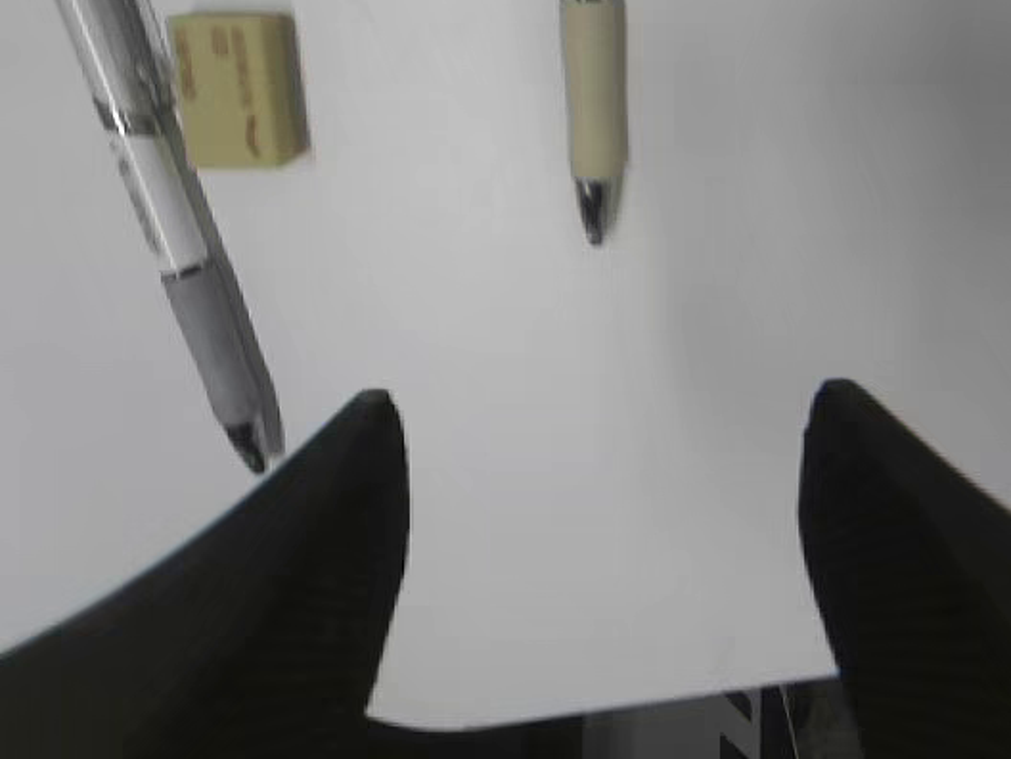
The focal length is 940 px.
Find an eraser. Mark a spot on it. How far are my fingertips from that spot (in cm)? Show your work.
Where the fingertips would meet: at (607, 461), depth ≈ 12.1 cm
Eraser: at (236, 64), depth ≈ 19.5 cm
Ahead = object depth - fingertip depth = 19.5 - 12.1 = 7.4 cm
Right of the fingertips ≈ -7.7 cm
Down from the fingertips ≈ -6.7 cm
Straight-line distance = √(ahead² + right² + down²) = √(7.4² + (-7.7)² + (-6.7)²) = 12.6 cm
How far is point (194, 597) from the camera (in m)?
0.075
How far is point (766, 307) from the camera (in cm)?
21.9
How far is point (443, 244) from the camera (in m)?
0.218
